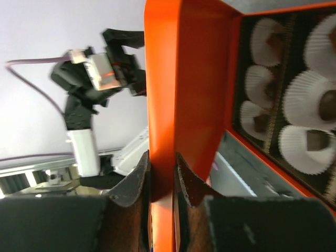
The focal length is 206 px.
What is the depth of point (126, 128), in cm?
89.5
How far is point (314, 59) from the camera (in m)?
0.233
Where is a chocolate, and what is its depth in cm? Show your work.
Location: (314, 140)
Opposite edges: (306, 140), (329, 140)
Apparent size = 329 − 306 = 23 px
Real size ≈ 2.6 cm
Depth = focal length × real size / apparent size = 206 × 2.6 / 23 = 23.3 cm
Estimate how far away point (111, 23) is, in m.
0.709
